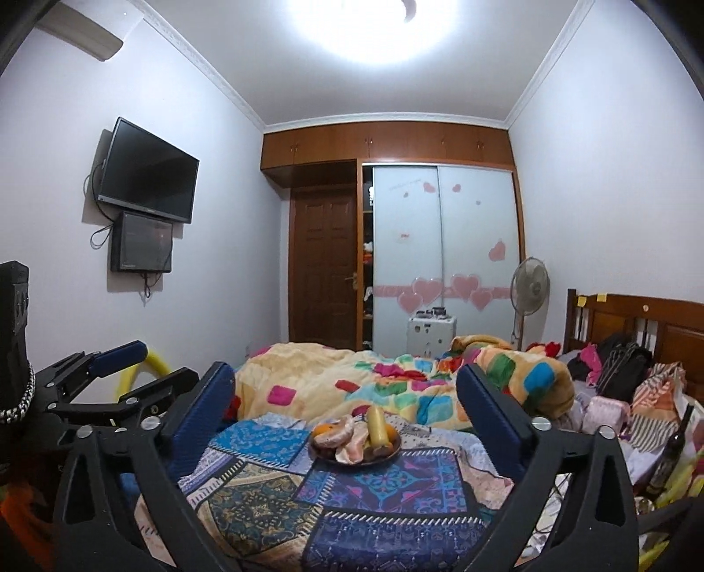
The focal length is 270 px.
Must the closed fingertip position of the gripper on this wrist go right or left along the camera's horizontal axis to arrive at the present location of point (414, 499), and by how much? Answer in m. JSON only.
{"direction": "right", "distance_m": 0.113}

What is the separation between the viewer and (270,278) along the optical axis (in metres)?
2.91

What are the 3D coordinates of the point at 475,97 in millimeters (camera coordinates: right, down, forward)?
(1172, -1729, 1749)

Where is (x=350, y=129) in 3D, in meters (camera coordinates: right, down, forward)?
(0.072, -1.612, 2.356)

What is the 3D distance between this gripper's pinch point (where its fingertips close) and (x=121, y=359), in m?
0.19

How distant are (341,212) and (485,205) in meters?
1.58

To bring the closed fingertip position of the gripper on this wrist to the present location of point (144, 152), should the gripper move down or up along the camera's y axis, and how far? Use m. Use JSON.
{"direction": "up", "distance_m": 0.769}

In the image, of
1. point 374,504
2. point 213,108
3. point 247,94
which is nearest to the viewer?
point 374,504

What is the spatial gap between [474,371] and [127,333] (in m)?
1.53

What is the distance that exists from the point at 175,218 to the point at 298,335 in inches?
82.51

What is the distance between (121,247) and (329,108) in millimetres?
2183

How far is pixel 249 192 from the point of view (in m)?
2.37

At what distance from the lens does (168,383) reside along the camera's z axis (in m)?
0.13

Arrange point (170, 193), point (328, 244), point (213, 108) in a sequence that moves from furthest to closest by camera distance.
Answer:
point (328, 244) → point (213, 108) → point (170, 193)

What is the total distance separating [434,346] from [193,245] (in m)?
1.86

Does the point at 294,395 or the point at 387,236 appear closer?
the point at 294,395

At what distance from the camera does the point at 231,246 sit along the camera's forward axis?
2126 mm

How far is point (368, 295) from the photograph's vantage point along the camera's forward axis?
2.43 meters

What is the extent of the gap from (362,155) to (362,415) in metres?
2.32

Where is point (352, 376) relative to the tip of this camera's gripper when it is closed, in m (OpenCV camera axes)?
(0.032, 0.295, 0.901)

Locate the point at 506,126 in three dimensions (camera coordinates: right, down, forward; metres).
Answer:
(1.650, -1.680, 2.018)

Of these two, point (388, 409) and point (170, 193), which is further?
point (170, 193)

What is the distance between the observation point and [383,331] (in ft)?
7.78

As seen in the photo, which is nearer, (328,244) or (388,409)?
(388,409)

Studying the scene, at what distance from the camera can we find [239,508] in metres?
0.29

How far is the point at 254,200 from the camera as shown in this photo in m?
2.49

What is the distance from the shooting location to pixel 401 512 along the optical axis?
11.99 inches
